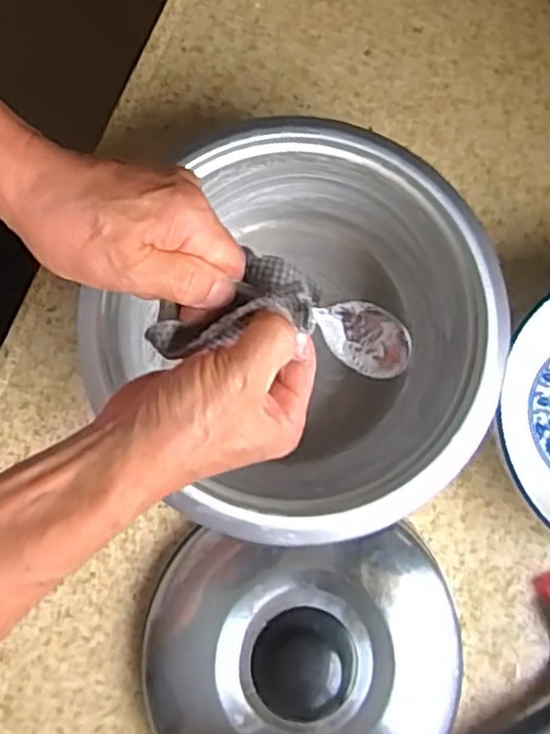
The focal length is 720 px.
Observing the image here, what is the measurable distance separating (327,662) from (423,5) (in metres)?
0.511

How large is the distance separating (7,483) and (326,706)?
275 mm

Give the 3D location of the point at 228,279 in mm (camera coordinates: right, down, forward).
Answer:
(-24, -47, 368)

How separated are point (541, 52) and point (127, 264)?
0.444 metres

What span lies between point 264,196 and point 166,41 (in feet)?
0.554

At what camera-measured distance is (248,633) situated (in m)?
0.506

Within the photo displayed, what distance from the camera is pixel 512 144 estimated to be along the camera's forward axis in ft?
1.888

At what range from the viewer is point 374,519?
17.04 inches

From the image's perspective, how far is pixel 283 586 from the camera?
511 mm

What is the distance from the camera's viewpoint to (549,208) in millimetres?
570

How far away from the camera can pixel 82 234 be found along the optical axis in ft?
1.071

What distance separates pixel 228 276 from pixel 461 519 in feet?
0.942

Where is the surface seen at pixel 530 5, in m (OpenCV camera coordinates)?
(0.222, -0.314, 0.585)

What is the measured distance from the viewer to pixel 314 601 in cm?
50.9

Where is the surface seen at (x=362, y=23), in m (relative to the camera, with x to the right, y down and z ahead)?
(0.075, -0.293, 0.579)

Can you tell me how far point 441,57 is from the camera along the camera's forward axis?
578mm

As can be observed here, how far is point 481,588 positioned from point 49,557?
335mm

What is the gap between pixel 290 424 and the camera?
1.237 feet
